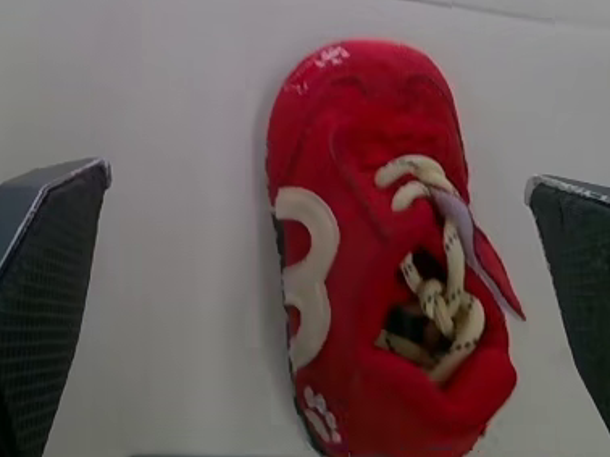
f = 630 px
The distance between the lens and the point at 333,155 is 21 centimetres.
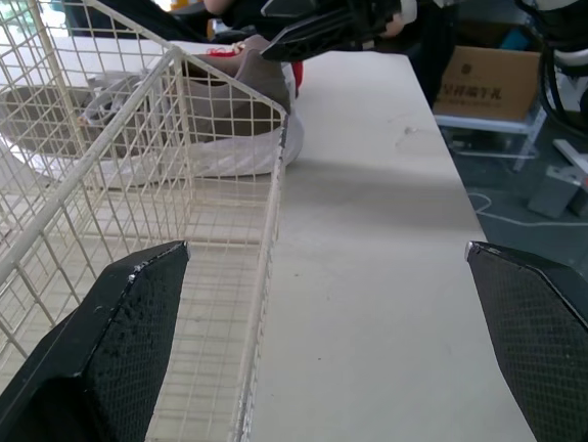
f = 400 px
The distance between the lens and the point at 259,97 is 27 centimetres.
